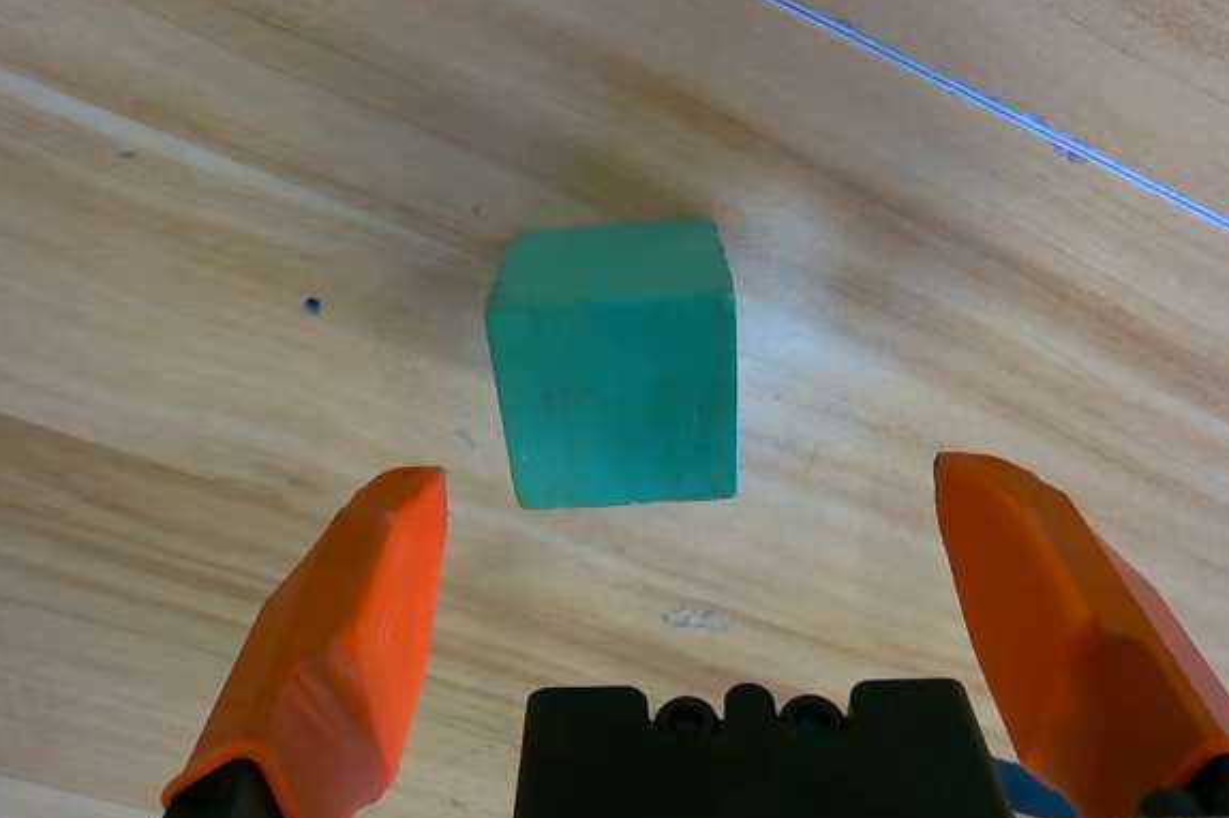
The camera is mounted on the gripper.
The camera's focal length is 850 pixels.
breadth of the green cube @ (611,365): 4.0 cm
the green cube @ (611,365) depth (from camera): 14.0 cm
